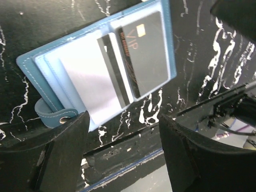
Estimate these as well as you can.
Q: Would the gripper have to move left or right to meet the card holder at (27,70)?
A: left
